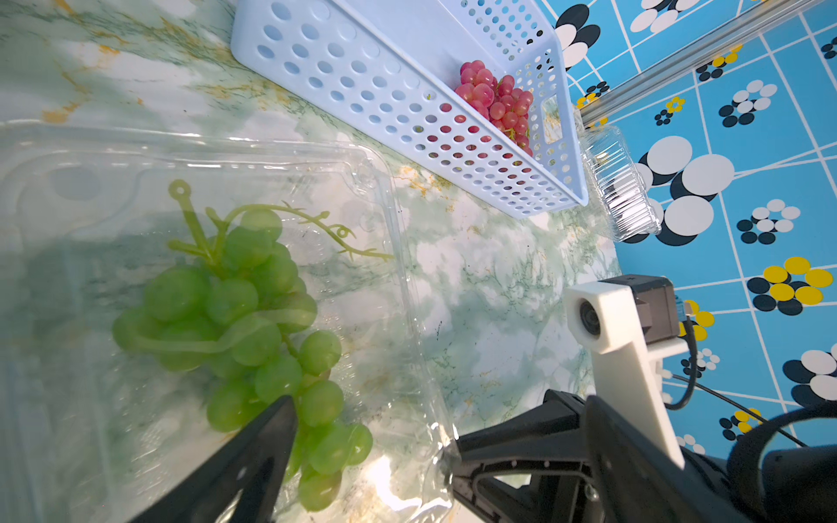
Query: Required end-effector translation to the basket @ [370, 59]?
Result: Shift 3.6 cm to the left, 10.2 cm up and 13.6 cm forward.
